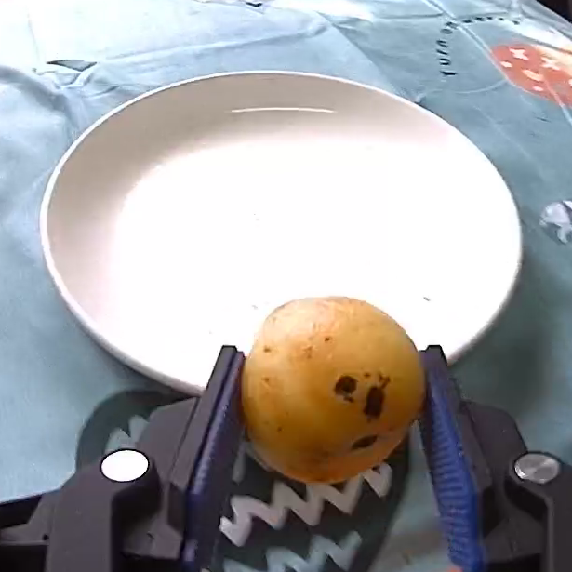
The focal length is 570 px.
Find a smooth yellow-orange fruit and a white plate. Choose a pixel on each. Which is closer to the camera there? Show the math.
Smooth yellow-orange fruit: at (330, 380), depth ≈ 9.8 cm
White plate: at (217, 200), depth ≈ 32.8 cm
Comparison: 9.8 < 32.8
Answer: smooth yellow-orange fruit
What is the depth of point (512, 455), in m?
0.083
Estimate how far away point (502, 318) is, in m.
0.290
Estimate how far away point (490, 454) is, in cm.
8.4
